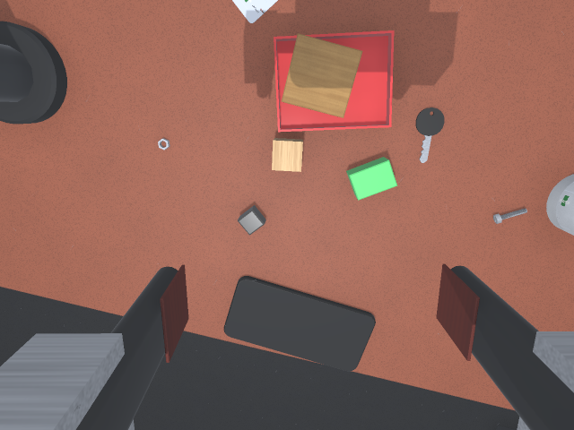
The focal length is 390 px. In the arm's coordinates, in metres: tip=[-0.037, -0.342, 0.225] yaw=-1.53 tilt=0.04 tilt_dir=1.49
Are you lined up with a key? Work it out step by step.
Key: at (429, 128)
Going straight down, the gripper lands at: (304, 170)
Gap right in the image ≈ 0.119 m
Gap up in the image ≈ 0.041 m
Image right, in the arm's axes = (cos(yaw), sin(yaw)) = (cos(-1.53), sin(-1.53)) = (0.041, -0.999)
Image up, in the arm's axes = (-sin(yaw), cos(yaw)) = (0.999, 0.041)
Move = gap right × image right + gap up × image up = 0.119 × (0.041, -0.999) + 0.041 × (0.999, 0.041) = (0.046, -0.117) m
Goal = tip + move = (-0.037, -0.342) + (0.046, -0.117) = (0.009, -0.459) m
Distance to move = √(0.046² + (-0.117)²) = 0.126 m
Lined up (within 0.02 m)? 0.126 ≥ 0.02, so no
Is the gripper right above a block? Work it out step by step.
Block: at (287, 154)
Going straight down, the gripper lands at: (304, 170)
Gap right in the image ≈ -0.016 m
Gap up in the image ≈ 0.020 m
Image right, in the arm's axes = (cos(yaw), sin(yaw)) = (cos(-1.53), sin(-1.53)) = (0.041, -0.999)
Image up, in the arm's axes = (-sin(yaw), cos(yaw)) = (0.999, 0.041)
Move = gap right × image right + gap up × image up = -0.016 × (0.041, -0.999) + 0.020 × (0.999, 0.041) = (0.019, 0.017) m
Goal = tip + move = (-0.037, -0.342) + (0.019, 0.017) = (-0.018, -0.325) m
Distance to move = √(0.019² + 0.017²) = 0.025 m
Lined up (within 0.02 m)? 0.025 ≥ 0.02, so no
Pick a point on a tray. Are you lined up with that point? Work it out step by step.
Tray: at (365, 91)
Going straight down, the gripper lands at: (304, 170)
Gap right in the image ≈ 0.056 m
Gap up in the image ≈ 0.076 m
Image right, in the arm's axes = (cos(yaw), sin(yaw)) = (cos(-1.53), sin(-1.53)) = (0.041, -0.999)
Image up, in the arm's axes = (-sin(yaw), cos(yaw)) = (0.999, 0.041)
Move = gap right × image right + gap up × image up = 0.056 × (0.041, -0.999) + 0.076 × (0.999, 0.041) = (0.078, -0.053) m
Goal = tip + move = (-0.037, -0.342) + (0.078, -0.053) = (0.041, -0.395) m
Distance to move = √(0.078² + (-0.053)²) = 0.094 m
Lined up (within 0.02 m)? 0.094 ≥ 0.02, so no
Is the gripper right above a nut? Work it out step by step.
Nut: at (160, 146)
Going straight down, the gripper lands at: (304, 170)
Gap right in the image ≈ -0.142 m
Gap up in the image ≈ 0.025 m
Image right, in the arm's axes = (cos(yaw), sin(yaw)) = (cos(-1.53), sin(-1.53)) = (0.041, -0.999)
Image up, in the arm's axes = (-sin(yaw), cos(yaw)) = (0.999, 0.041)
Move = gap right × image right + gap up × image up = -0.142 × (0.041, -0.999) + 0.025 × (0.999, 0.041) = (0.019, 0.143) m
Goal = tip + move = (-0.037, -0.342) + (0.019, 0.143) = (-0.018, -0.199) m
Distance to move = √(0.019² + 0.143²) = 0.144 m
Lined up (within 0.02 m)? 0.144 ≥ 0.02, so no
